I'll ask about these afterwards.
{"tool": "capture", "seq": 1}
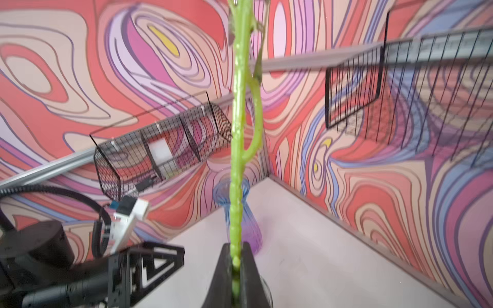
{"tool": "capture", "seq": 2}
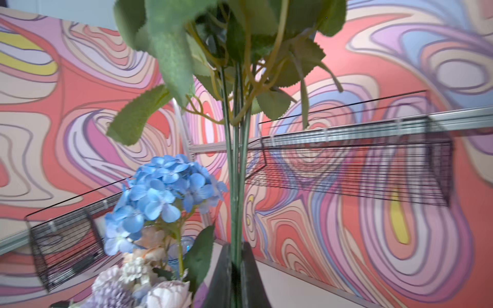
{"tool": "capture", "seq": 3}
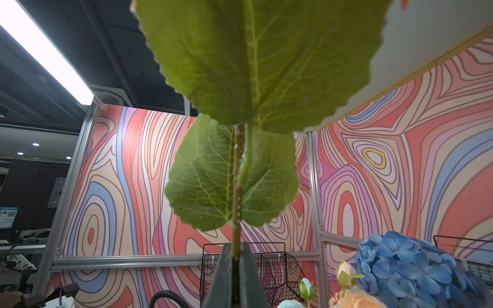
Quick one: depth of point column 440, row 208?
Estimated at 463 mm.
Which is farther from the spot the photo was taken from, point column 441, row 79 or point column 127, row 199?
Point column 127, row 199, I'd say.
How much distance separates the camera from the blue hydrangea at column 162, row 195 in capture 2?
Roughly 222 mm from the viewpoint.
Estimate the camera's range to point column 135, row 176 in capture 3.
Close to 683 mm.
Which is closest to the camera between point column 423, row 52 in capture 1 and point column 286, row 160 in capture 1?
point column 423, row 52 in capture 1
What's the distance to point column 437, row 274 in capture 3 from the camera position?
240 mm from the camera.
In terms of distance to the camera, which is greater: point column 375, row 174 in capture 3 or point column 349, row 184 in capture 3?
Point column 349, row 184 in capture 3 is the farther one.
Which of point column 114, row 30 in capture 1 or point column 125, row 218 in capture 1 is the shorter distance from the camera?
Point column 125, row 218 in capture 1.
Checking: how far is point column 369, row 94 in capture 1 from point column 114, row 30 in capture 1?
Approximately 638 mm.
